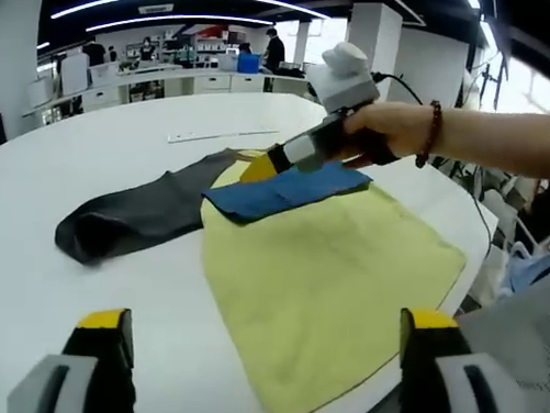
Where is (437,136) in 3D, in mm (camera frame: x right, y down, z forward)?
(177, -77, 199)

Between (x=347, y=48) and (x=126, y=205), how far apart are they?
0.337 metres

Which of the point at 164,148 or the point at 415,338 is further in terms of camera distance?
the point at 164,148

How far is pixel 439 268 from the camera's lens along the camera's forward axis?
0.265 m

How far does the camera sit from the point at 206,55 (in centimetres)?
469.3

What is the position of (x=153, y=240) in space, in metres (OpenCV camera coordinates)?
(-0.142, 0.038, 0.242)

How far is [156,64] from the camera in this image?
165.98 inches

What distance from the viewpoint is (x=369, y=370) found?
0.502 ft

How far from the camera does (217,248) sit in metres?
0.248

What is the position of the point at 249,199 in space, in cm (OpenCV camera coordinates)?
(-3.5, -1.0, 32.3)

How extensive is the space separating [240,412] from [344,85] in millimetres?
308

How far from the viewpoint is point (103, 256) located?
0.677 feet

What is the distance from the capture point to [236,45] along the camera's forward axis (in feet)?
14.883

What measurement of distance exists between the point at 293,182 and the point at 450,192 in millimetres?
463

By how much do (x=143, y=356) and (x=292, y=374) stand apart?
12.3 cm

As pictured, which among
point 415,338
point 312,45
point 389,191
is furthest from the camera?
point 312,45

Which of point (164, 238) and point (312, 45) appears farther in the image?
point (312, 45)

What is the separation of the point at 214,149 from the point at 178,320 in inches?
14.45

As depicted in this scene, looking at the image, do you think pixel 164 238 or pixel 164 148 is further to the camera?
pixel 164 148

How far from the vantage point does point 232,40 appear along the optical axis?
14.474ft

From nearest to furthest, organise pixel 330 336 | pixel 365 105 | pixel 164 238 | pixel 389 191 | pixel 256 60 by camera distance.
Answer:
pixel 330 336
pixel 365 105
pixel 164 238
pixel 389 191
pixel 256 60

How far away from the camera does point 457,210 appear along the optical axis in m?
0.421

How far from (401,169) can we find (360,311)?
461mm
